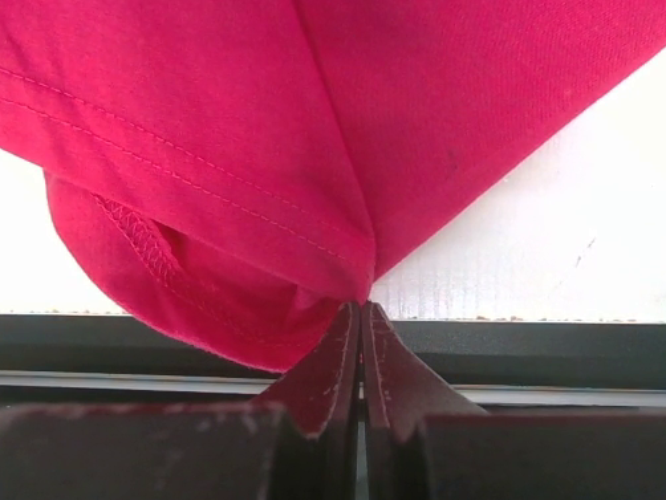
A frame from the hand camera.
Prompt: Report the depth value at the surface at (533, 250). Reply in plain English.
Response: From the look of it, the surface at (533, 250) is 0.15 metres from the camera.

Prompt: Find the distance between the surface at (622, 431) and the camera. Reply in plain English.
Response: The estimated depth of the surface at (622, 431) from the camera is 0.03 metres.

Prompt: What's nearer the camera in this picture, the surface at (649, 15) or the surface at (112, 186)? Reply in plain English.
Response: When the surface at (649, 15) and the surface at (112, 186) are compared by distance to the camera, the closer is the surface at (649, 15).

